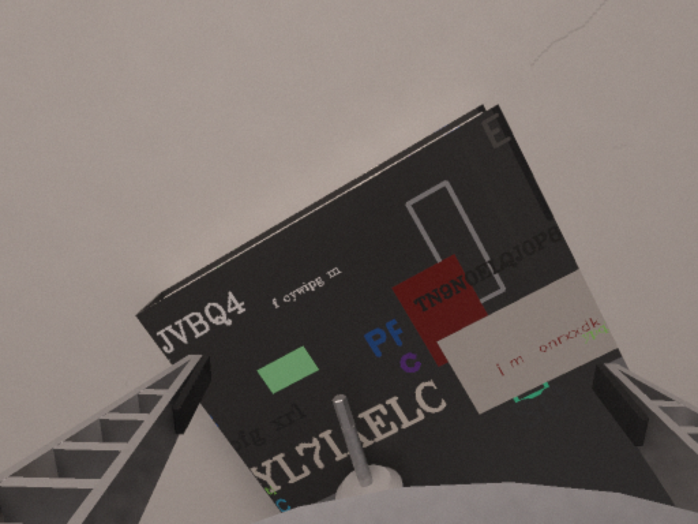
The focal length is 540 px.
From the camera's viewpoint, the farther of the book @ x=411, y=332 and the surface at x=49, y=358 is the surface at x=49, y=358.
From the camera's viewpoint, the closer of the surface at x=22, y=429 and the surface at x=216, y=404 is the surface at x=216, y=404.
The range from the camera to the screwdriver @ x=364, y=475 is 0.17 metres.
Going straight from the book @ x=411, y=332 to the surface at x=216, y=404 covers 0.07 metres.
